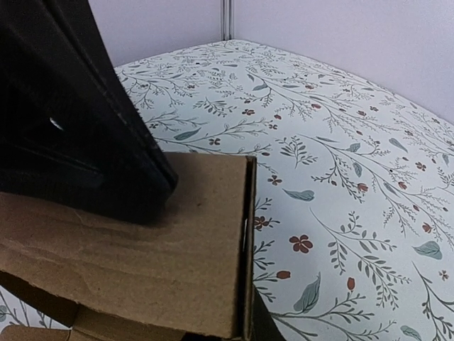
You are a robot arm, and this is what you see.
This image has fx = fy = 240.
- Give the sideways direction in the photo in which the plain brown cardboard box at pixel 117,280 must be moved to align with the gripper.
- right
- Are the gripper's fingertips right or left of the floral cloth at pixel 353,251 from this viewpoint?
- left
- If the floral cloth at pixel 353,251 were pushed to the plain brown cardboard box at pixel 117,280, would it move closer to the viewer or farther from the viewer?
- closer
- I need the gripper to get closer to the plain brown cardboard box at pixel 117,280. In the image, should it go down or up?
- up
